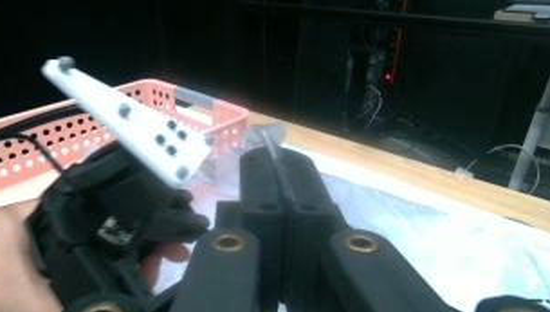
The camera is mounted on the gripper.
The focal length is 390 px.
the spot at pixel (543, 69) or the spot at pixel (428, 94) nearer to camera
spot at pixel (543, 69)
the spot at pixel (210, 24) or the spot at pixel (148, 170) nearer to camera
spot at pixel (148, 170)
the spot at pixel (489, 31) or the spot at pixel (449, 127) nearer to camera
spot at pixel (489, 31)
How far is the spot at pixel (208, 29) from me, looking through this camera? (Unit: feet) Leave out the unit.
4.7
